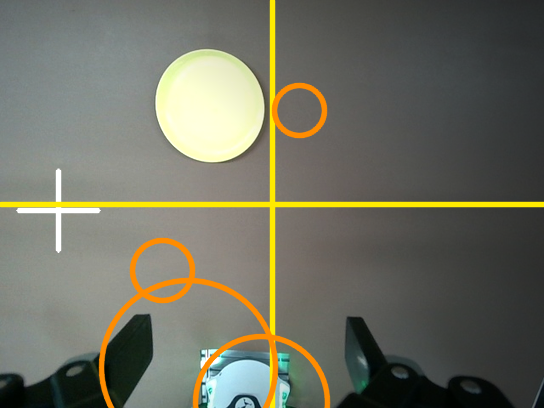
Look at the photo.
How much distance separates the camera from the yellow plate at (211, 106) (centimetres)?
Approximately 57.3cm
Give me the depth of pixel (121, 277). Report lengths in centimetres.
Approximately 66.6cm
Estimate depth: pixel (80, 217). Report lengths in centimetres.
Approximately 63.2cm
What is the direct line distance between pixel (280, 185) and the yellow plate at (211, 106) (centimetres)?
Approximately 18.6cm
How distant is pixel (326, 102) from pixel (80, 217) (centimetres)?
Approximately 51.2cm
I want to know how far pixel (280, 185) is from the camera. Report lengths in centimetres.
Approximately 61.1cm
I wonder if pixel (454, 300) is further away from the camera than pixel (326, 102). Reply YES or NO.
YES
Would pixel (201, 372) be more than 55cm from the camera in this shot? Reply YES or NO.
YES
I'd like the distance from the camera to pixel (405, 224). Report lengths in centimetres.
Approximately 62.7cm
